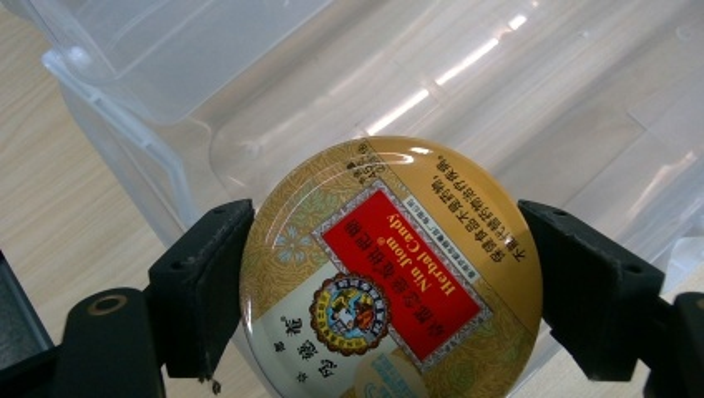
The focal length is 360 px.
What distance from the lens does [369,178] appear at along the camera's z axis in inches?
3.12

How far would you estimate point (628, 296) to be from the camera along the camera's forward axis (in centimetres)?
6.5

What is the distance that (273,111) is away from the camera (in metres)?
0.23

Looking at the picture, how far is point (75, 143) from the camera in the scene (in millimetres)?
234

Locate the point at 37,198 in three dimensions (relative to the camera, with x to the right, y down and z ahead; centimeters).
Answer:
(-20.2, -0.1, 22.9)

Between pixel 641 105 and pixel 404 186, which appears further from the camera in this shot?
pixel 641 105

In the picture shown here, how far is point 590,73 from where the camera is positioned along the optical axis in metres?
0.22

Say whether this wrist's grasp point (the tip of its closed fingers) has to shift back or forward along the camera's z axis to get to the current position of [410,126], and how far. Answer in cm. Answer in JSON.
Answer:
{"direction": "forward", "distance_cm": 10.8}

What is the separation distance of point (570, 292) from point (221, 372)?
0.620 ft

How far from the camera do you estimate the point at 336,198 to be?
78 mm

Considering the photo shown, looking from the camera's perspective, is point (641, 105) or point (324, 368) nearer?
point (324, 368)

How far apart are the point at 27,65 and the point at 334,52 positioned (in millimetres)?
213

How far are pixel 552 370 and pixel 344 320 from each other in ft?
0.57

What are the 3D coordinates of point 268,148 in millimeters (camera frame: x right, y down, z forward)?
(-52, -32, 225)

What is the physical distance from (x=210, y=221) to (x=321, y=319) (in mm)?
35

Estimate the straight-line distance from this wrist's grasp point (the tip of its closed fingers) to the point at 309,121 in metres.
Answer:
0.13

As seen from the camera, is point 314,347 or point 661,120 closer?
point 314,347

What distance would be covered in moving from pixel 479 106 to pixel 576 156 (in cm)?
6.4

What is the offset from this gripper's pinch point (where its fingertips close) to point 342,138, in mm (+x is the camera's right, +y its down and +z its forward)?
(-15, -45, 110)

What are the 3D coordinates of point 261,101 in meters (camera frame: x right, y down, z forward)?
(-0.058, -0.063, 0.231)

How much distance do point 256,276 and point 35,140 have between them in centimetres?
25.3

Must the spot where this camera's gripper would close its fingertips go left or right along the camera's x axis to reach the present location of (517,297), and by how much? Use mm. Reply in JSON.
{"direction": "right", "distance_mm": 25}

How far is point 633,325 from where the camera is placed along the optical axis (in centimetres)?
6.7

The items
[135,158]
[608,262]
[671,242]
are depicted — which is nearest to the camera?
[608,262]

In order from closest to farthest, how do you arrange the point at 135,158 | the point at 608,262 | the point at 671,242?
the point at 608,262 < the point at 671,242 < the point at 135,158

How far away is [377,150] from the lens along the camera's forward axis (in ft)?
0.27

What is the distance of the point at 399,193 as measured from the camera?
0.08 m
